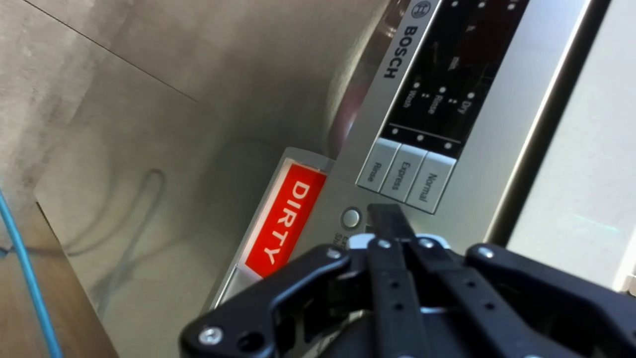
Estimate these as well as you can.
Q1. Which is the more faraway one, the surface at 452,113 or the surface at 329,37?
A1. the surface at 329,37

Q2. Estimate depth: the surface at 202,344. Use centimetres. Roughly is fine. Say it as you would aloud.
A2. eight centimetres

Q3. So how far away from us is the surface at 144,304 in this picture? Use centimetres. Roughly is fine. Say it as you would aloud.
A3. thirty-one centimetres

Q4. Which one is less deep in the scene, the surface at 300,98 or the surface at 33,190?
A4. the surface at 300,98

